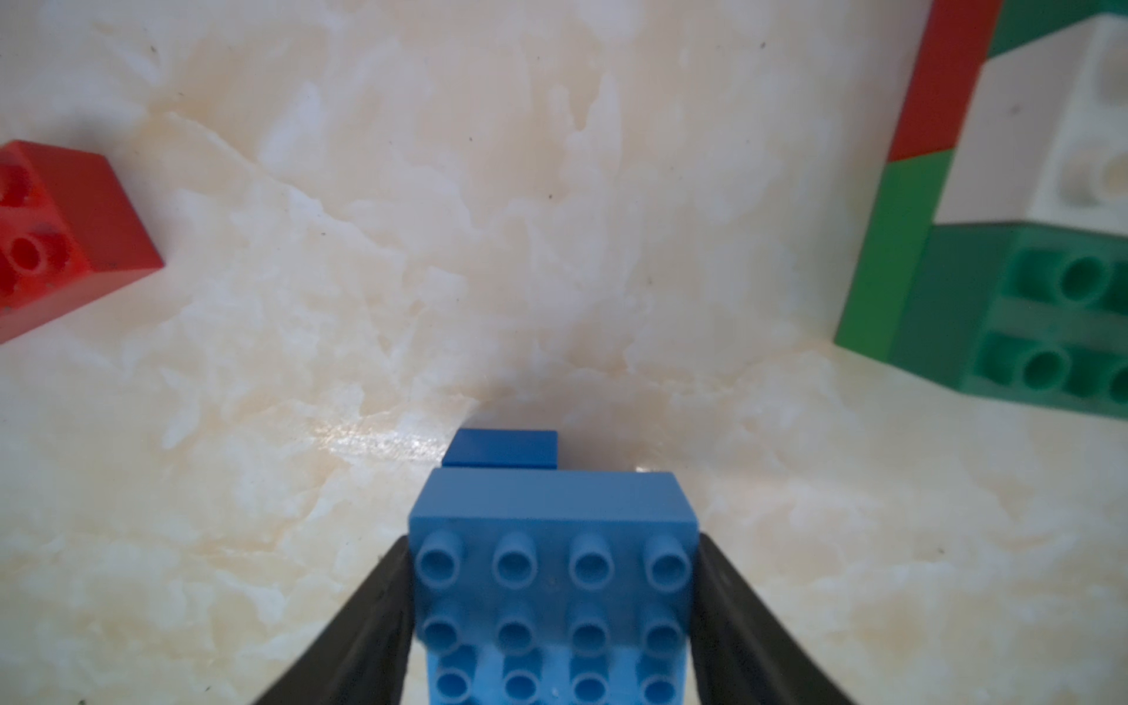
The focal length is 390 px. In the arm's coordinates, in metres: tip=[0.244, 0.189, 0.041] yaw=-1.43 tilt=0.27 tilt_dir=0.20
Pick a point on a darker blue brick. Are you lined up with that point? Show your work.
Darker blue brick: pixel (501, 449)
Going straight down, the gripper lands at: (554, 566)
Gap right in the image ≈ -0.015 m
Gap up in the image ≈ 0.019 m
Image right, in the arm's axes = (cos(yaw), sin(yaw)) = (cos(-1.43), sin(-1.43)) = (0.140, -0.990)
Image up, in the arm's axes = (-sin(yaw), cos(yaw)) = (0.990, 0.140)
Move = gap right × image right + gap up × image up = -0.015 × (0.140, -0.990) + 0.019 × (0.990, 0.140) = (0.017, 0.018) m
New position = tip + move = (0.244, 0.189) + (0.017, 0.018) = (0.261, 0.207) m
Distance to move = √(0.017² + 0.018²) = 0.025 m
Lined up (within 0.02 m)? 0.025 ≥ 0.02, so no
